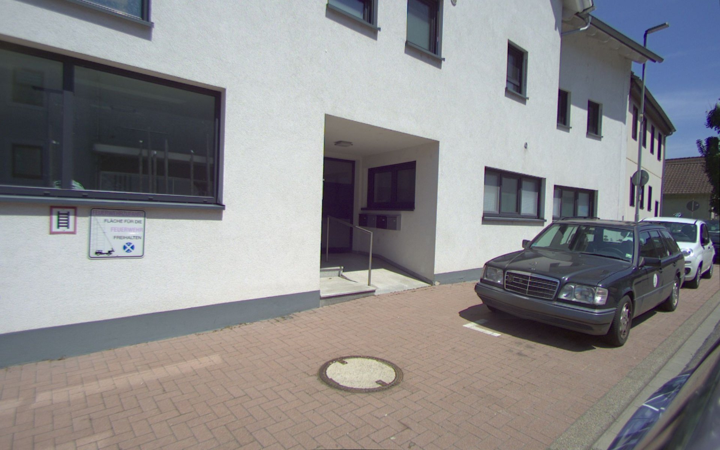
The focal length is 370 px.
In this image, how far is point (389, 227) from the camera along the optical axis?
26.9 ft

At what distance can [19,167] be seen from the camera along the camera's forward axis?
23.8 feet

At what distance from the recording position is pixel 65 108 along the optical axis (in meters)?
3.63

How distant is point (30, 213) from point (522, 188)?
941 cm

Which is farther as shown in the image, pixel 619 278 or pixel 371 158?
pixel 371 158

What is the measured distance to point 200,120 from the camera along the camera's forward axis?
4.47m

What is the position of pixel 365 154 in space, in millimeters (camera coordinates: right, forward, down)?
(243, 9140, -1571)

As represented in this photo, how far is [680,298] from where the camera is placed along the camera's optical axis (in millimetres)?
6260

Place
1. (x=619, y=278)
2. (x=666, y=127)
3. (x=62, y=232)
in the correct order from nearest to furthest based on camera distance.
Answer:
(x=62, y=232) → (x=619, y=278) → (x=666, y=127)

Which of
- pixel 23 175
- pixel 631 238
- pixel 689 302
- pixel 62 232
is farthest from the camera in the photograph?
pixel 23 175

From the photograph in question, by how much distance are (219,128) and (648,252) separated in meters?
6.14

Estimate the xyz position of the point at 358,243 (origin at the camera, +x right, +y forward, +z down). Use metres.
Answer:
(0.09, 9.38, 0.54)

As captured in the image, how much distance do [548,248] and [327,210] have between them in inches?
200

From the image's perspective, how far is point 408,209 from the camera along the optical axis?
7741 millimetres

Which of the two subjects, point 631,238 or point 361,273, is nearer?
point 631,238

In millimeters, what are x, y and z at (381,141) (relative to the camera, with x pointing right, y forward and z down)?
(537, 7426, -1517)

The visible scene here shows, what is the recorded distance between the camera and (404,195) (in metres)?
8.32

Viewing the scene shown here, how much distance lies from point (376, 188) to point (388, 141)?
2.13 metres

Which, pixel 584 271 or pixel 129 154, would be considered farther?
pixel 129 154

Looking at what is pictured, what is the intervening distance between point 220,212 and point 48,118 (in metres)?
14.4

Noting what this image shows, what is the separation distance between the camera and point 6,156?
23.4ft

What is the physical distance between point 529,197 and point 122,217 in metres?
9.08

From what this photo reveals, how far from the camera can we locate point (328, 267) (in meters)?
6.88
